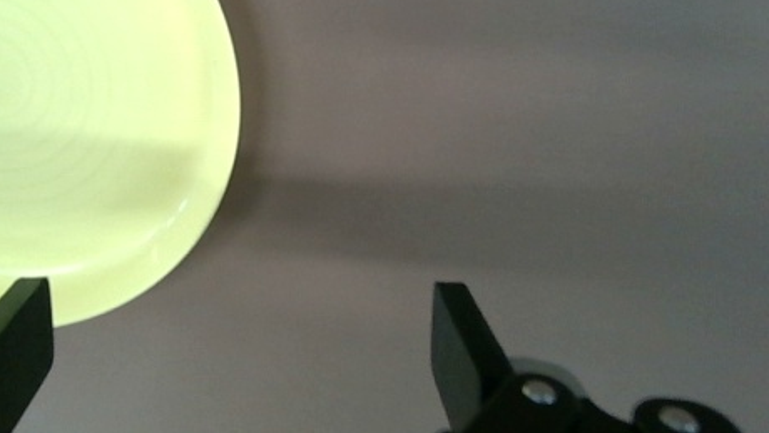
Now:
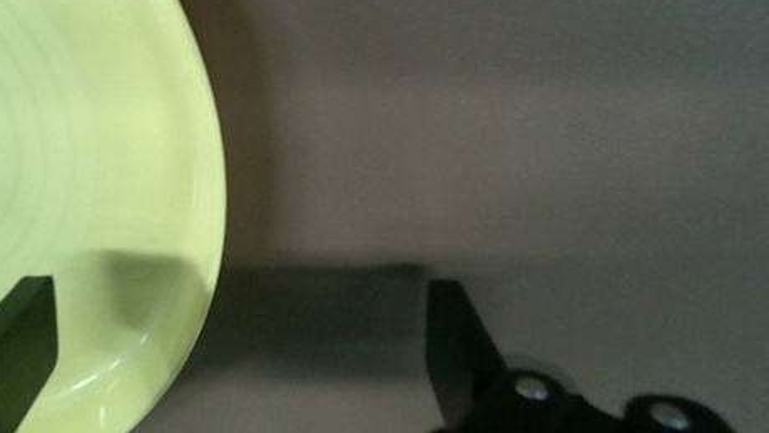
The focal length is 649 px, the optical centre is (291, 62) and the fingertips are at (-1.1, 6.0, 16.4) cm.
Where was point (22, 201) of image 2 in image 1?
[90, 125]
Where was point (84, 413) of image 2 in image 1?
[145, 255]
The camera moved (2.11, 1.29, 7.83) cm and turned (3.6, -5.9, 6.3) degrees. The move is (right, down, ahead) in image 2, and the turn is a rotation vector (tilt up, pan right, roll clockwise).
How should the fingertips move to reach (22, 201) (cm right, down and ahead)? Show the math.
Same point in image 1: (90, 125)
Lens distortion: small
With the camera's turn undone = (90, 125) rotated by (-3.6, 5.9, -6.3) degrees = (170, 182)
Disparity in x = 170 − 22 = 148 px
Pixels from centre = 170 − 291 = -121 px
Depth = (focal length × move right − pixels from centre × move ahead) ÷ disparity = (649 × 2.11 − (-121) × 7.83) ÷ 148 = (1369.39 − (-947.43)) ÷ 148 = 2316.82 ÷ 148 = 15.7 cm
Right of the camera = (x − centre x) × depth ÷ focal length = (22 − 291) × 15.7 ÷ 649 = -6.5 cm
Down from the camera = (y − centre y) × depth ÷ focal length = (201 − 62) × 15.7 ÷ 649 = 3.4 cm
From the fingertips = (right, down, depth) − fingertips = (-6.5, 3.4, 15.7) − (-1.1, 6.0, 16.4) = (-5.4, -2.6, -0.7) cm
Between the fingers? no
